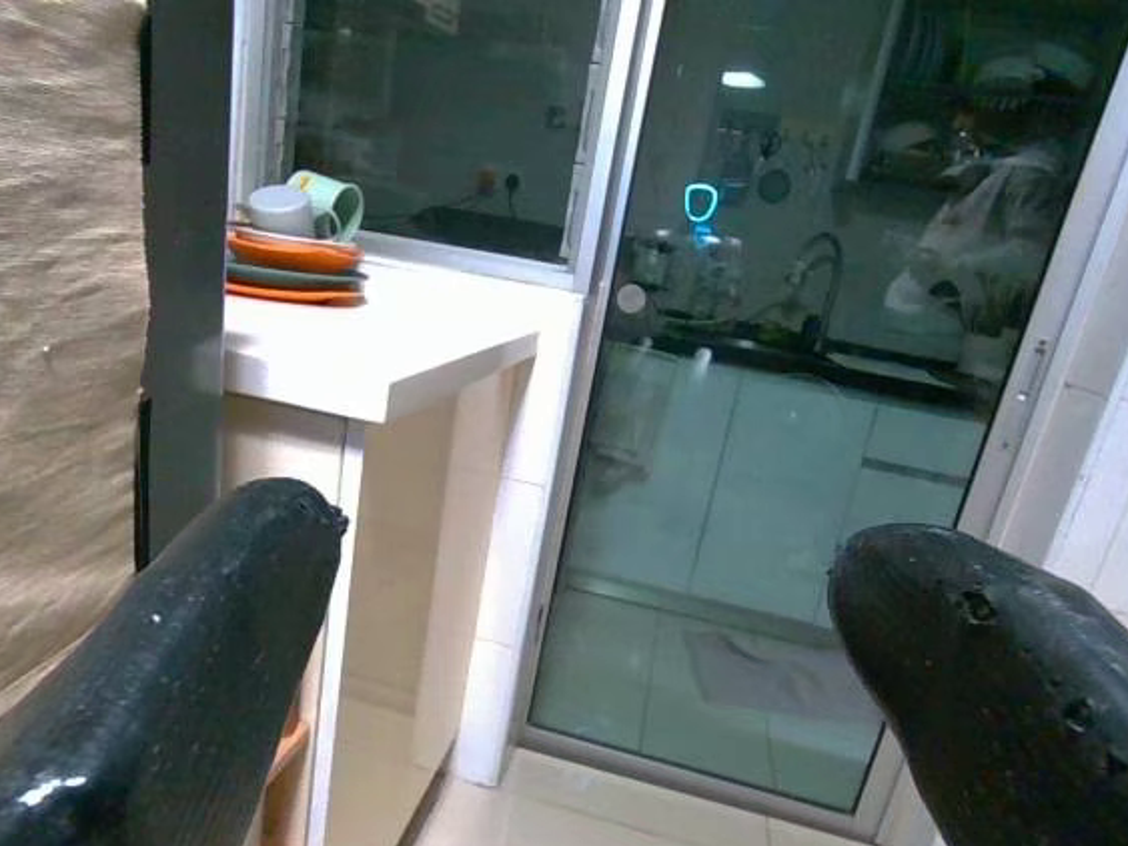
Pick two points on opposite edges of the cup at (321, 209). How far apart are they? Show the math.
True span ~ 6.8 cm
Edges: (315, 230), (332, 178)
Span in the image = sqrt((332 - 315)**2 + (230 - 178)**2) = 55 px
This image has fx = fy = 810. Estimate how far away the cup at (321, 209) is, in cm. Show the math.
Distance = focal length * true span / span in the image = 810 * 6.8 / 55 = 100.1 cm
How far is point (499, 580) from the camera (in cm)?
117.2
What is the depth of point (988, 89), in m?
1.016
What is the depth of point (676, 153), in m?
1.097
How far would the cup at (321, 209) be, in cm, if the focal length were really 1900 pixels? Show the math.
Distance = focal length * true span / span in the image = 1900 * 6.8 / 55 = 234.9 cm
